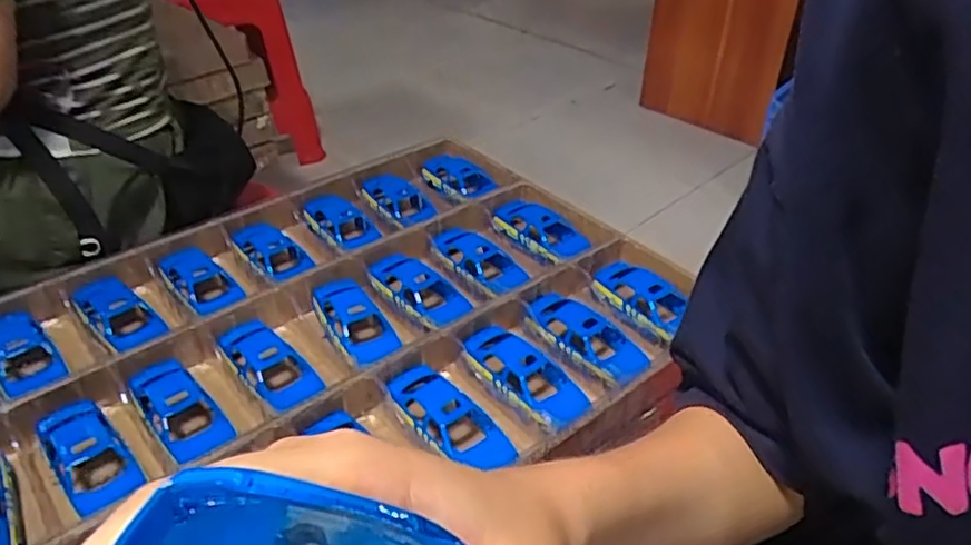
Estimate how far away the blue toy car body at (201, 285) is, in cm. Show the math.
Endpoints: (168, 253), (226, 307)
Actual span ≈ 7.9 cm
Span in pixels = √((226 - 168)² + (307 - 253)²) = 79 px
Focal length ≈ 710 px
Depth = focal length × actual span / span in pixels = 710 × 7.9 / 79 = 71.0 cm
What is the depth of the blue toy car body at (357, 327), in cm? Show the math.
Endpoints: (325, 284), (381, 359)
Actual span ≈ 8.8 cm
Span in pixels = √((381 - 325)² + (359 - 284)²) = 94 px
Depth = focal length × actual span / span in pixels = 710 × 8.8 / 94 = 66.5 cm
